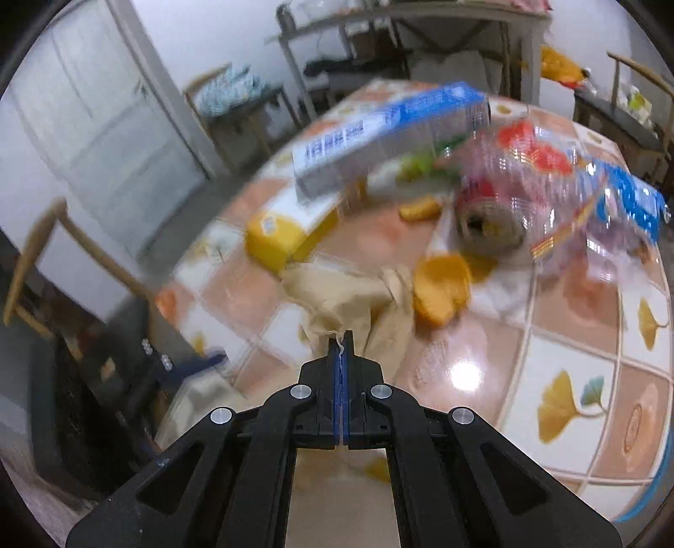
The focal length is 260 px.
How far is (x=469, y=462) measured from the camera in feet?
0.154

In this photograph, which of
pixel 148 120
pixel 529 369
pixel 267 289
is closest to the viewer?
pixel 529 369

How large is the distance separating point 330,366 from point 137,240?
1.917 metres

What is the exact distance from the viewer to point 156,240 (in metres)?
1.456

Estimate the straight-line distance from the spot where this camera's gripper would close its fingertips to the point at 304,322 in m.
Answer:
0.099

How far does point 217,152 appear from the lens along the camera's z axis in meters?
1.409

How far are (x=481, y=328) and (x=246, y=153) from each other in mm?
1734

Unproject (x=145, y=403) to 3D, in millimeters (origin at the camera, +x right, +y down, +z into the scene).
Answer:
(-158, 101, 145)

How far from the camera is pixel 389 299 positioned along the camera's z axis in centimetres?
17.3

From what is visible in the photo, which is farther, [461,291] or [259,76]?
[259,76]

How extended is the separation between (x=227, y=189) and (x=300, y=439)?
5.575ft

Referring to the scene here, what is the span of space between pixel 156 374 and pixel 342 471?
0.528 feet

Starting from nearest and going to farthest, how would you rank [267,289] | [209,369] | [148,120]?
1. [209,369]
2. [267,289]
3. [148,120]

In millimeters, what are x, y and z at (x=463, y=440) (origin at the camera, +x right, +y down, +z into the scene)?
(32, 44, 55)

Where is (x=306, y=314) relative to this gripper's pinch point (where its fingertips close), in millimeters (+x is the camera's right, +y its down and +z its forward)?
(-34, -3, 96)

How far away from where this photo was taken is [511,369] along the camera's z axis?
15.2cm

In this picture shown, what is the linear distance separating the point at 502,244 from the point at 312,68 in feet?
4.667

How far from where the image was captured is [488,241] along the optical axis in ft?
0.611

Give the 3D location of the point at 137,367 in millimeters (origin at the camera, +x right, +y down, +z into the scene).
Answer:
(-171, 75, 156)

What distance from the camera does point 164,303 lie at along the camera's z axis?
27.8 centimetres

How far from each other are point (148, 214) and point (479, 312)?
75.58 inches

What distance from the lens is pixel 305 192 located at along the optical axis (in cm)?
25.6

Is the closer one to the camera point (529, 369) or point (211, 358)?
point (529, 369)

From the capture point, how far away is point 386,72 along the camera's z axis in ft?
3.296

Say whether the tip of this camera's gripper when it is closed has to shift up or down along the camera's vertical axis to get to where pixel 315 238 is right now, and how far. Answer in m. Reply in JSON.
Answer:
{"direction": "up", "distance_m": 0.075}

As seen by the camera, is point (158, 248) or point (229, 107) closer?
point (229, 107)

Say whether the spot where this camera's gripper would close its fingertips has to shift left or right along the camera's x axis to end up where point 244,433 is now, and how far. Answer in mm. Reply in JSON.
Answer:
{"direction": "left", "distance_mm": 30}
